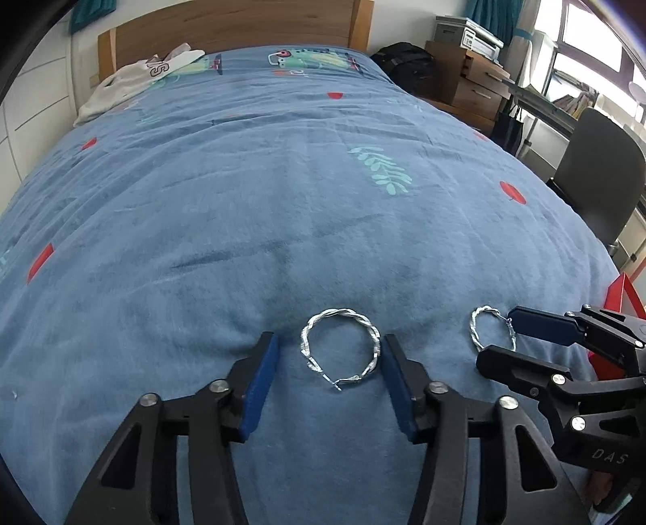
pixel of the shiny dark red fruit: not in the image
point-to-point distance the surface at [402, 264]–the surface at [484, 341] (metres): 0.070
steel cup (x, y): no steel cup visible
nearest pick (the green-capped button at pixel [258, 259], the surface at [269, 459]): green-capped button not visible
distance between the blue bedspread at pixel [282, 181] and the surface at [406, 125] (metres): 0.280
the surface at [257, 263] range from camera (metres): 0.133
